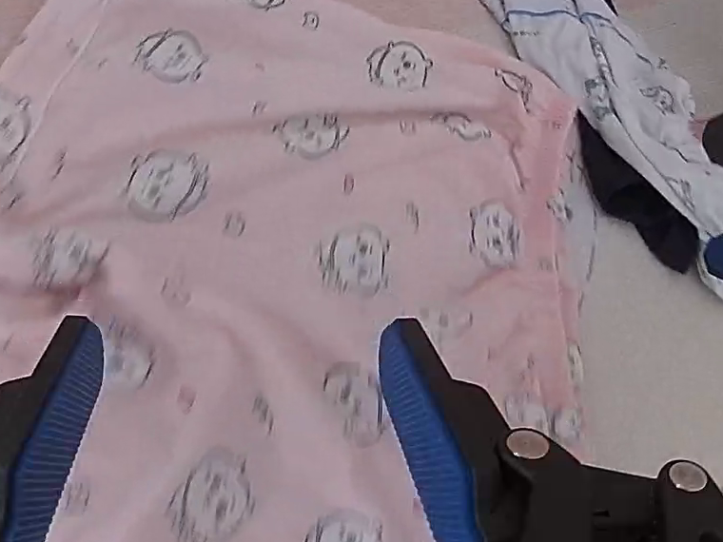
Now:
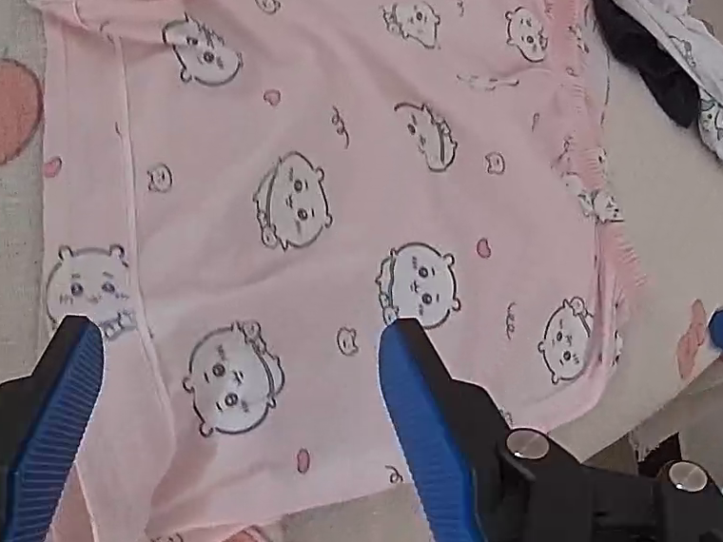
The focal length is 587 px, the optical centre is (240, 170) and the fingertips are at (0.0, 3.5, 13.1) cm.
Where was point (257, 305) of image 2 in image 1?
out of view
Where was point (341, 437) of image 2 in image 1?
out of view
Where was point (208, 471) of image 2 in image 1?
out of view
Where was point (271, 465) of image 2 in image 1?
out of view
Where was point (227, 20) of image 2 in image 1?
[135, 318]
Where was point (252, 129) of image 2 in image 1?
[166, 436]
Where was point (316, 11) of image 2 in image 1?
[237, 280]
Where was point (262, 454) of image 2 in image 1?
out of view
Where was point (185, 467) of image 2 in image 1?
out of view
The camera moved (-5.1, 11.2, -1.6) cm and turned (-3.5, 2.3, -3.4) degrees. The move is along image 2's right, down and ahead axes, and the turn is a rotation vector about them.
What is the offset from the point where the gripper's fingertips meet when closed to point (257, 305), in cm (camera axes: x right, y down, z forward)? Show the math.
In image 1: out of view, so can't triangulate
Depth ≈ 22.1 cm
Right of the camera = (x - centre x) × depth / focal length = (257 - 240) × 22.1 / 587 = 0.6 cm
Down from the camera = (y - centre y) × depth / focal length = (305 - 170) × 22.1 / 587 = 5.1 cm
Offset = (right, down, depth) - fingertips = (0.6, 5.1, 22.1) - (0.0, 3.5, 13.1) = (0.6, 1.6, 9.0) cm
Is that point where the fingertips would close? no
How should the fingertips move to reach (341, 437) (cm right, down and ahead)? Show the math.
In image 1: out of view, so can't triangulate
Depth ≈ 21.2 cm
Right of the camera ≈ 4.0 cm
Down from the camera ≈ 10.5 cm
Offset = (right, down, depth) - fingertips = (4.0, 10.5, 21.2) - (0.0, 3.5, 13.1) = (4.0, 7.0, 8.1) cm
Is that point where the fingertips would close? no
